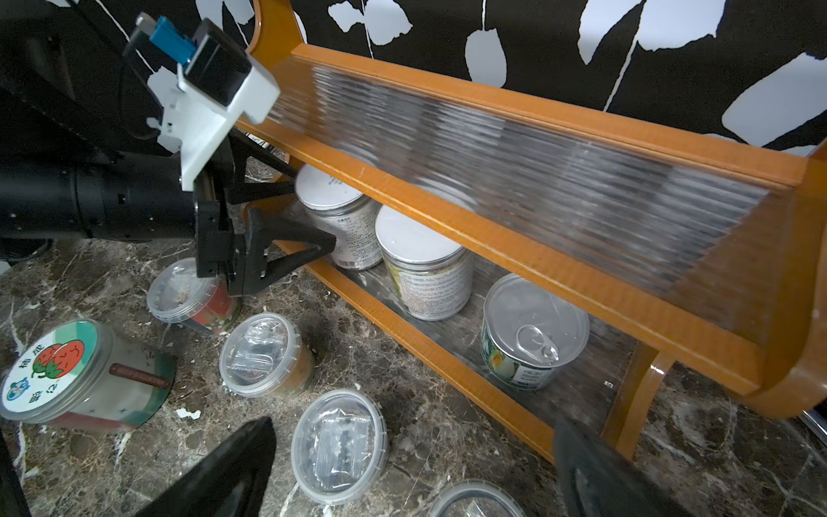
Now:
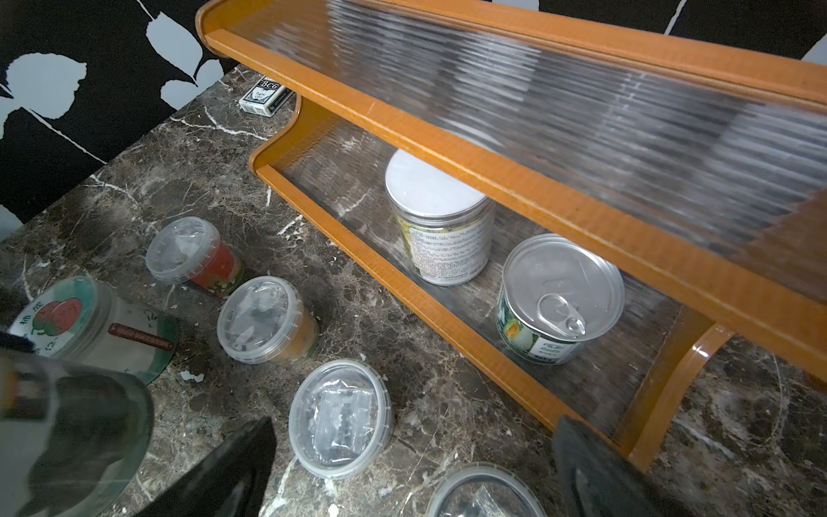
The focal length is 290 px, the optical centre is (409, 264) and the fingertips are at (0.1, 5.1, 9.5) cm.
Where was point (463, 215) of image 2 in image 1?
[446, 260]
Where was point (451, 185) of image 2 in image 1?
[434, 234]
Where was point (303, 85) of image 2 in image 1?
[299, 151]
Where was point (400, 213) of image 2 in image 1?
[390, 259]
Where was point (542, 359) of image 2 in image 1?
[524, 385]
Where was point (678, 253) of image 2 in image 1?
[620, 293]
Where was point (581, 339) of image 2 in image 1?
[556, 365]
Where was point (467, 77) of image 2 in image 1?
[443, 144]
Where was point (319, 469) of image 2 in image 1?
[320, 495]
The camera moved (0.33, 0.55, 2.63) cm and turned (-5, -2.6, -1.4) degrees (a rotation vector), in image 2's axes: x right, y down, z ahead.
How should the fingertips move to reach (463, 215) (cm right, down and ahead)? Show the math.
Match in image 1: (446, 260)
Lens distortion: small, but non-square pixels can throw off triangulation
Depth ~ 19.3 cm
Right of the camera ~ 3.6 cm
Down from the camera ~ -3.1 cm
From the fingertips = (right, down, depth) - fingertips = (3.6, -3.1, 19.3) - (0.1, 5.1, 9.5) = (3.5, -8.2, 9.8) cm
Is that point where the fingertips would close? no
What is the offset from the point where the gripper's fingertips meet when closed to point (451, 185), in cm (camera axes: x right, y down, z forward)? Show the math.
Match in image 1: (434, 234)
Lens distortion: small, but non-square pixels can throw off triangulation
Depth ~ 20.1 cm
Right of the camera ~ 2.9 cm
Down from the camera ~ -5.1 cm
From the fingertips = (right, down, depth) - fingertips = (2.9, -5.1, 20.1) - (0.1, 5.1, 9.5) = (2.8, -10.2, 10.6) cm
Is that point where the fingertips would close? no
